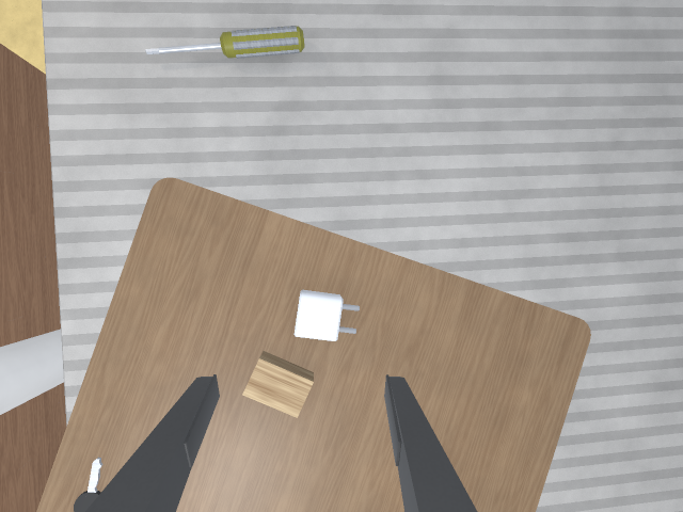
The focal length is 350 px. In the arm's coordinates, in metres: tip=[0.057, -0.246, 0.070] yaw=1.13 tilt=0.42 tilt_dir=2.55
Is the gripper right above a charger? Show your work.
Charger: at (321, 316)
Spot straight below the gripper: (306, 308)
Error right in the image: about 0.012 m
Error up in the image: about -0.007 m
Image right, in the arm's axes = (cos(yaw), sin(yaw)) = (cos(1.13), sin(1.13)) = (0.427, 0.904)
Image up, in the arm's axes = (-sin(yaw), cos(yaw)) = (-0.904, 0.427)
Move = error right * image right + error up * image up = 0.012 * (0.427, 0.904) + (-0.007) * (-0.904, 0.427) = (0.011, 0.008) m
Goal = tip + move = (0.057, -0.246) + (0.011, 0.008) = (0.068, -0.238) m
Distance to move = sqrt(0.011^2 + 0.008^2) = 0.014 m
Lined up (within 0.02 m)? 0.014 < 0.02, so yes
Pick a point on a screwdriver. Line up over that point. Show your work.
Screwdriver: at (249, 43)
Spot straight below the gripper: (306, 308)
Error right in the image: about -0.047 m
Error up in the image: about 0.209 m
Image right, in the arm's axes = (cos(yaw), sin(yaw)) = (cos(1.13), sin(1.13)) = (0.427, 0.904)
Image up, in the arm's axes = (-sin(yaw), cos(yaw)) = (-0.904, 0.427)
Move = error right * image right + error up * image up = -0.047 * (0.427, 0.904) + 0.209 * (-0.904, 0.427) = (-0.209, 0.047) m
Goal = tip + move = (0.057, -0.246) + (-0.209, 0.047) = (-0.152, -0.199) m
Distance to move = sqrt((-0.209)^2 + 0.047^2) = 0.214 m
Lined up before the move (within 0.02 m)? 0.214 >= 0.02, so no
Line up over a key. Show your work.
Key: at (92, 489)
Spot straight below the gripper: (306, 308)
Error right in the image: about -0.172 m
Error up in the image: about -0.149 m
Image right, in the arm's axes = (cos(yaw), sin(yaw)) = (cos(1.13), sin(1.13)) = (0.427, 0.904)
Image up, in the arm's axes = (-sin(yaw), cos(yaw)) = (-0.904, 0.427)
Move = error right * image right + error up * image up = -0.172 * (0.427, 0.904) + (-0.149) * (-0.904, 0.427) = (0.061, -0.219) m
Goal = tip + move = (0.057, -0.246) + (0.061, -0.219) = (0.118, -0.465) m
Distance to move = sqrt(0.061^2 + (-0.219)^2) = 0.227 m
Lined up before the move (within 0.02 m)? 0.227 >= 0.02, so no
